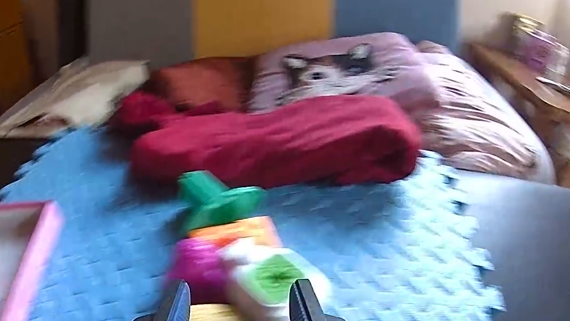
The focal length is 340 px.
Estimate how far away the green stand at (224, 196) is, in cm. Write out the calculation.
True span ≈ 6.9 cm
Edges: (186, 202), (263, 191)
Apparent span = √((263 − 186)² + (202 − 191)²) = 78 px
Distance = focal length × true span / apparent span = 340 × 6.9 / 78 = 30.1 cm
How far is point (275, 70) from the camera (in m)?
0.735
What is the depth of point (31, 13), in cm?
112.2
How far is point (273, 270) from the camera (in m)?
0.217
